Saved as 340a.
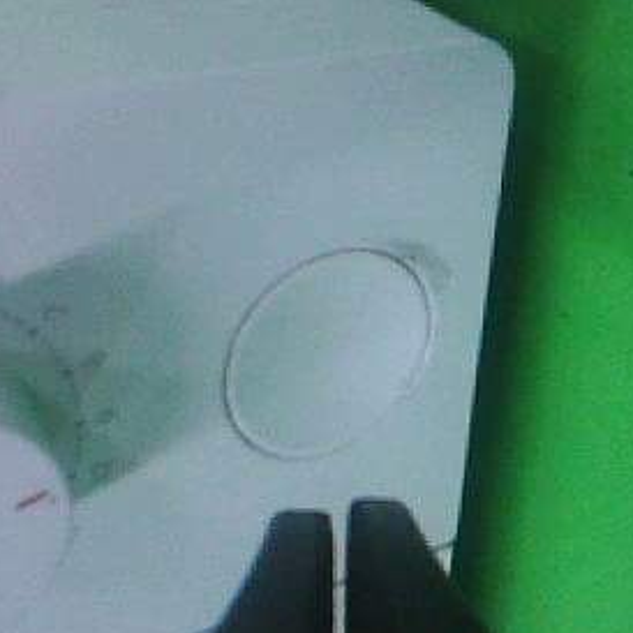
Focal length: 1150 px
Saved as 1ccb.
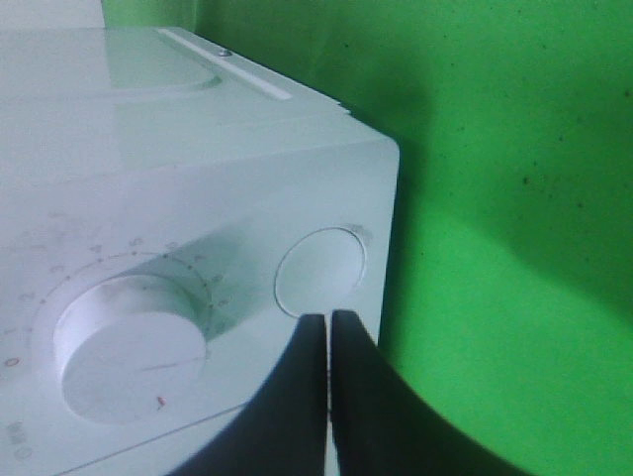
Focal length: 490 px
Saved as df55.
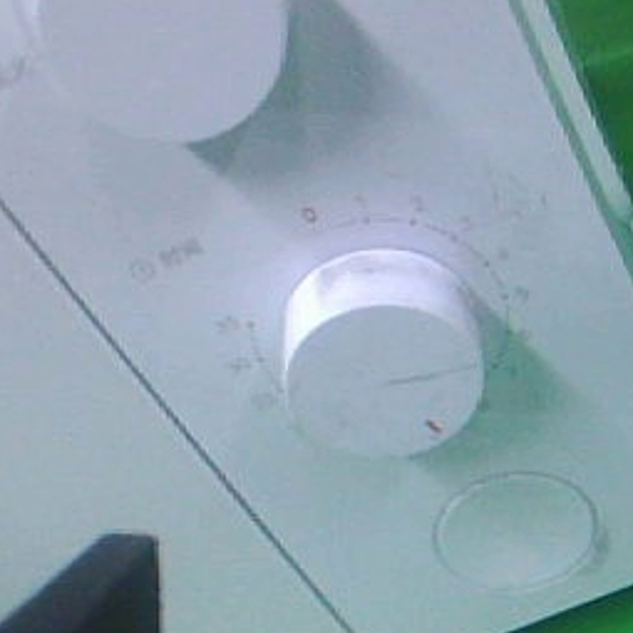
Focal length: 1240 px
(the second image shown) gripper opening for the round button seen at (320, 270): 34 mm
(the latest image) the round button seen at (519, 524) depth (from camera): 262 mm
